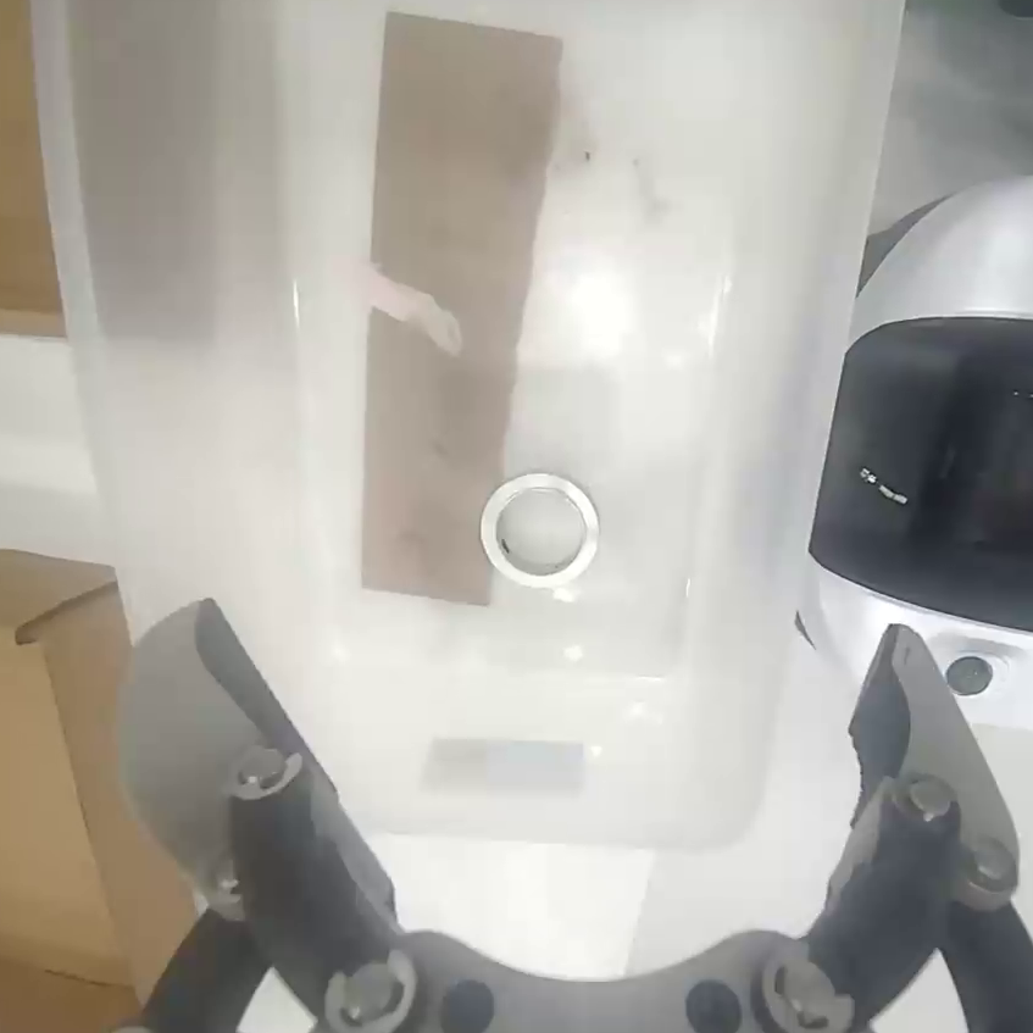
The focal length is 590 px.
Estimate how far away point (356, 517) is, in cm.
26.0
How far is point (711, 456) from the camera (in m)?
0.25
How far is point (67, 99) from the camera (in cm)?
12.2
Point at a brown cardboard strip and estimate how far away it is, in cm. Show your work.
Pixel: (461, 206)
Endpoints: (434, 599), (475, 26)
Apparent size = √((475 - 434)² + (599 - 26)²) = 574 px
Actual size ≈ 22.0 cm
Distance from the camera = focal length · actual size / apparent size = 590 · 22.0 / 574 = 22.6 cm
